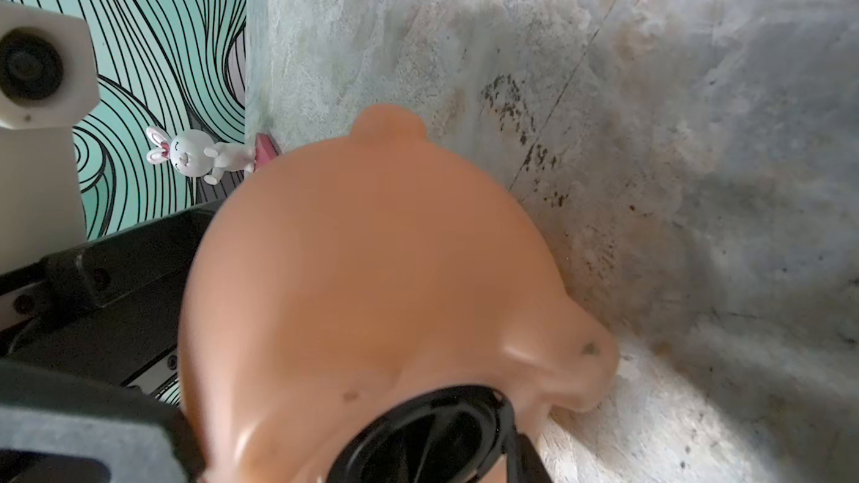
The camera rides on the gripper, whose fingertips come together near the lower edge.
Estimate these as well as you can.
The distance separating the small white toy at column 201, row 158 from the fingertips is 40 cm.
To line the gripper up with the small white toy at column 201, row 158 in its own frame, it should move 24 cm left and 4 cm down.
